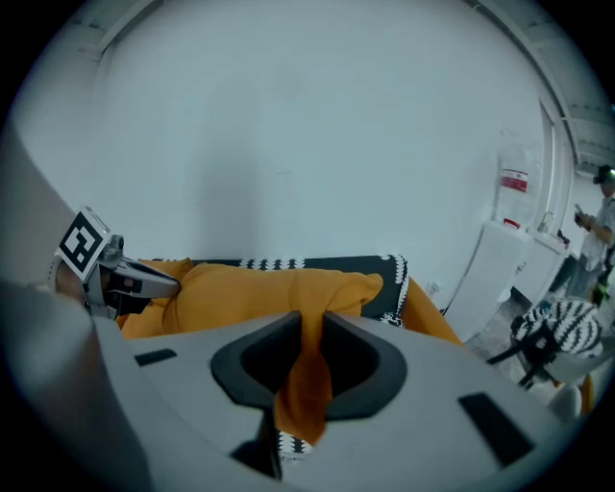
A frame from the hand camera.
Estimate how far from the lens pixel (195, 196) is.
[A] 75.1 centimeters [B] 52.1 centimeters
[B]

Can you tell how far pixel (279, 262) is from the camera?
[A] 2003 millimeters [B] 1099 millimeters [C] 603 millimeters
[C]

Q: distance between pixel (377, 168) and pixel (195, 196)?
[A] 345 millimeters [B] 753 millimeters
[B]

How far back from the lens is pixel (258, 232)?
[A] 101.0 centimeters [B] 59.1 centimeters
[B]

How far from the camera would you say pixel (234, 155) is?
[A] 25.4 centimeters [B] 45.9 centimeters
[B]

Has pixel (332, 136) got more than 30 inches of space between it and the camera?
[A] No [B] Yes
[A]

